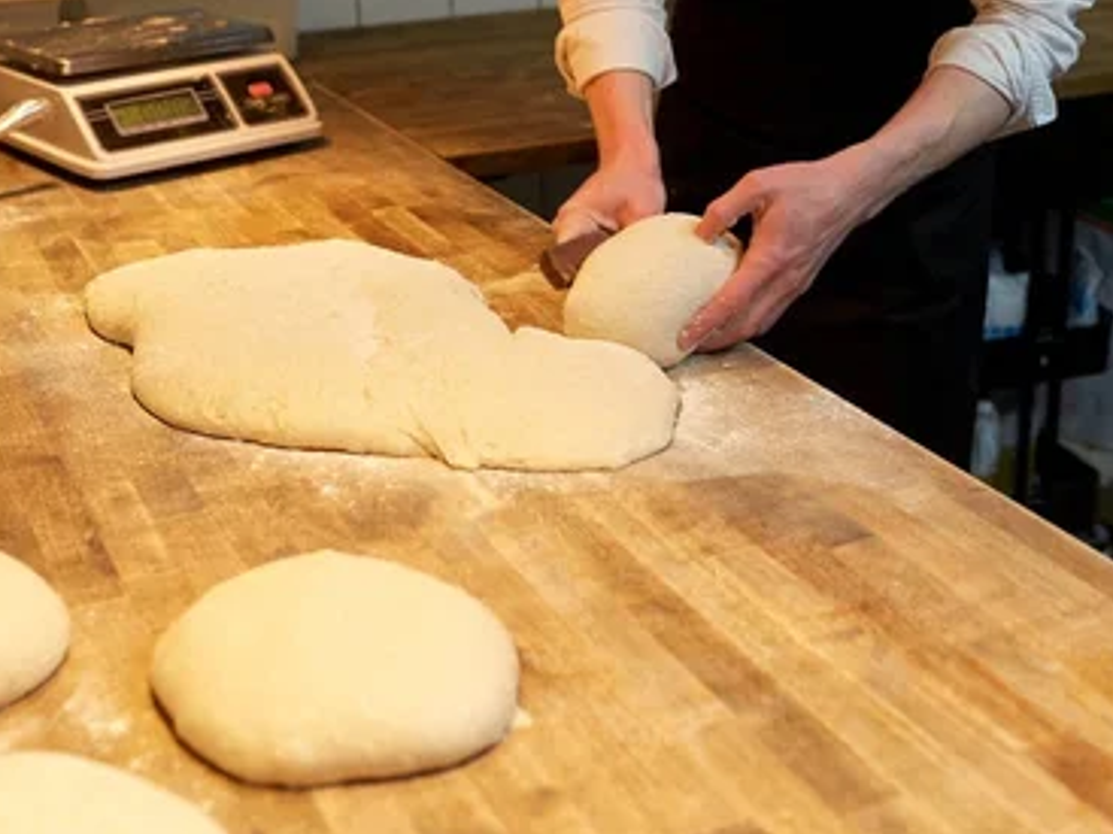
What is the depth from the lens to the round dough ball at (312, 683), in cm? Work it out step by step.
Edges: (151, 690), (517, 648)
Physical size parallel to the image plane ~ 17.7 cm
Apparent size = sqrt((517 - 151)**2 + (690 - 648)**2) = 368 px
Focal length ~ 1720 px
Distance = focal length * physical size / apparent size = 1720 * 17.7 / 368 = 82.7 cm
